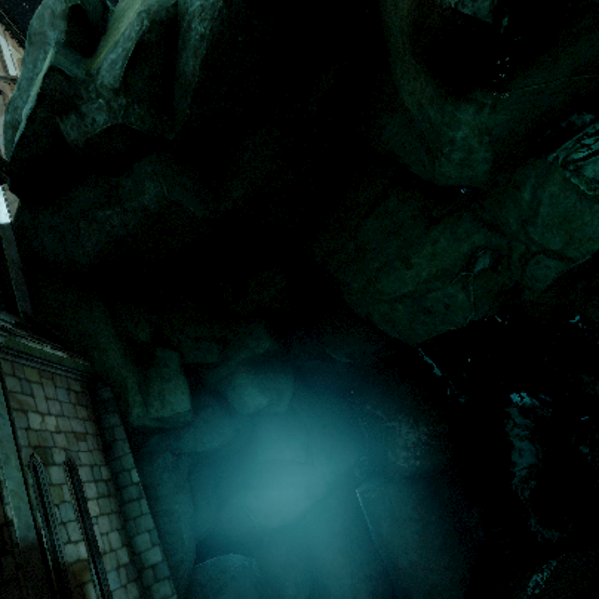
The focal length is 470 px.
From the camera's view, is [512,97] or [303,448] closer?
[512,97]

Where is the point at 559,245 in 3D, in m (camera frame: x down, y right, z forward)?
(-0.82, 4.13, 8.10)

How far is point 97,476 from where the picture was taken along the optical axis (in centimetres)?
895

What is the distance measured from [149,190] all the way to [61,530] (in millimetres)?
6301

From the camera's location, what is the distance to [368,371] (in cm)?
1664

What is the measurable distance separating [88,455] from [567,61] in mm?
9898

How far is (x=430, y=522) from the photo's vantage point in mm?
16727

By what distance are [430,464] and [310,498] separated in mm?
4527

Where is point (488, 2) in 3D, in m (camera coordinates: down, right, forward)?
(-3.17, 2.01, 5.56)

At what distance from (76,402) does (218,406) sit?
15.3ft

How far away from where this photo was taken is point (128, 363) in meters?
10.8

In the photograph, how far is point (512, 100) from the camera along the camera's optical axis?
6559 millimetres

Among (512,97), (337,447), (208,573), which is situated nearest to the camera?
(512,97)

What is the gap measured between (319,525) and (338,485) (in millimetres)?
1567

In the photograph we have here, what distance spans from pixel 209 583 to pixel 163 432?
516cm

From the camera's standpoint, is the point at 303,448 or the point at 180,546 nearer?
the point at 180,546

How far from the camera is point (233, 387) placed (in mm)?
12681

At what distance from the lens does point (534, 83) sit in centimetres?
636

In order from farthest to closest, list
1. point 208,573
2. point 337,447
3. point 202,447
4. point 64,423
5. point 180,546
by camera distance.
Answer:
point 337,447 > point 208,573 > point 202,447 > point 180,546 > point 64,423

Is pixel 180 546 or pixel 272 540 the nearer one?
pixel 180 546

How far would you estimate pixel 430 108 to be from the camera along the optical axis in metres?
7.55

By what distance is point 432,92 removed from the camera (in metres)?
7.11

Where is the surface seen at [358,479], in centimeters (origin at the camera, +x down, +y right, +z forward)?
(689, 218, 1778)
